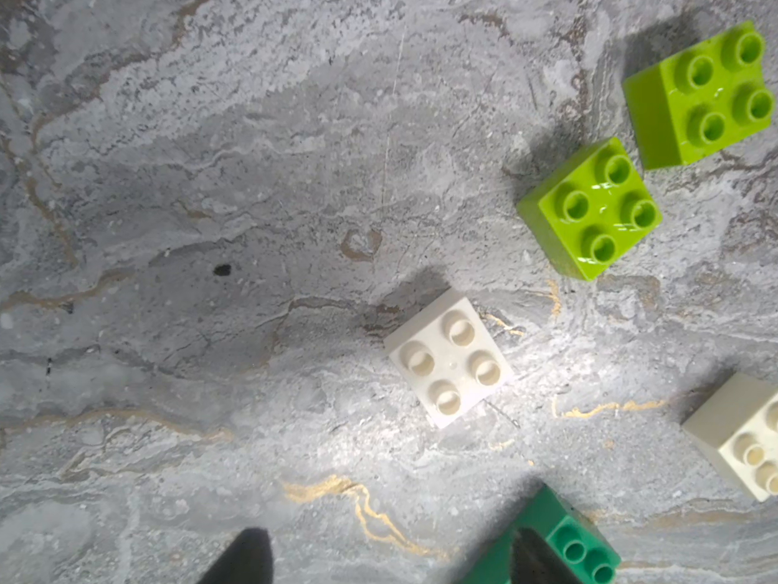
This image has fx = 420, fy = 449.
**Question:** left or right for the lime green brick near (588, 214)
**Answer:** right

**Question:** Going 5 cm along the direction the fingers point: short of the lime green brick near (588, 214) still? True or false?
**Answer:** true

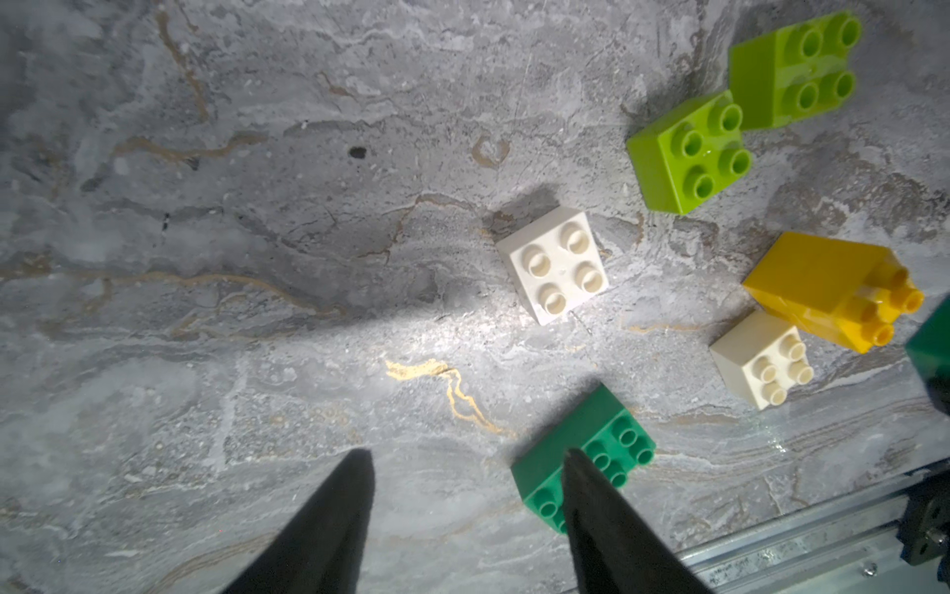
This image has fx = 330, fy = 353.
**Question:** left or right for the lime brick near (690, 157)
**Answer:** right

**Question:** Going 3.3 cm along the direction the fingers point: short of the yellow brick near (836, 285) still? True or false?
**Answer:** true

